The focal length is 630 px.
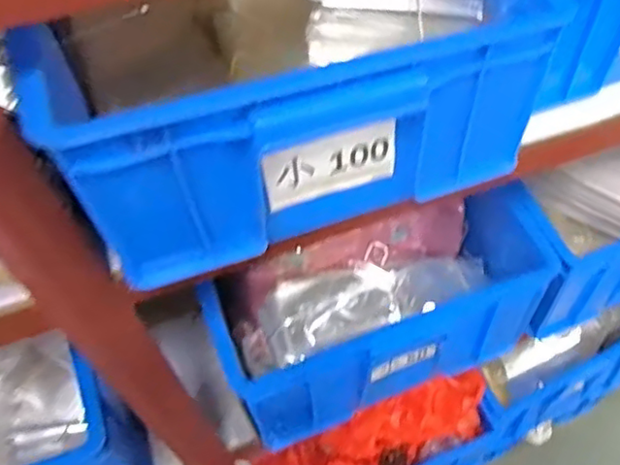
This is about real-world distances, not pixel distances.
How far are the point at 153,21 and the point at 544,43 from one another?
30.7 cm

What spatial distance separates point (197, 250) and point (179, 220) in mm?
37

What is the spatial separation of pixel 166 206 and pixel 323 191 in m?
0.11

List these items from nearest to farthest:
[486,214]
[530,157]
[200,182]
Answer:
[200,182], [530,157], [486,214]

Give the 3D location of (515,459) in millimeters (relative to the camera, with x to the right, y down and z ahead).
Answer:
(473, 525, 1365)

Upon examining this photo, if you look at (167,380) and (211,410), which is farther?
(211,410)

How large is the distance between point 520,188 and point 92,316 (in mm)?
508

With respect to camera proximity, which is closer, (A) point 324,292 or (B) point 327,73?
(B) point 327,73

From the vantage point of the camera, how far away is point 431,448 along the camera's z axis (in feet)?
3.43

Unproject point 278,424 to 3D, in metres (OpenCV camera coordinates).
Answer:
(-0.038, 0.245, 0.800)

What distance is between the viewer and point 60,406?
810 millimetres

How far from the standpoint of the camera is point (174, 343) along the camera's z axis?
0.95m

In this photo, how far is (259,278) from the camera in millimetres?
820

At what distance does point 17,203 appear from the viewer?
421 millimetres

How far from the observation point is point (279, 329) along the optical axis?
79.3cm

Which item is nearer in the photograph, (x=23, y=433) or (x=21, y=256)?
(x=21, y=256)

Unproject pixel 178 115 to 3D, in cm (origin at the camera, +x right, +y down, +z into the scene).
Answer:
(-7.1, -6.4, 37.1)

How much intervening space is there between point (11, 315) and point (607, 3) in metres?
0.52

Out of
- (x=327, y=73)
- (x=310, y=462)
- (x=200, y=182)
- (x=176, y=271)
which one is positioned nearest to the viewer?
(x=327, y=73)

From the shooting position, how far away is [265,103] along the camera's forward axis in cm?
38.4

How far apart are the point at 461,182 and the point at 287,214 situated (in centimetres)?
15.0

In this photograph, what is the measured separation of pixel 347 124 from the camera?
1.356 ft

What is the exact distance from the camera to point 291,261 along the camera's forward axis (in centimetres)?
82.7
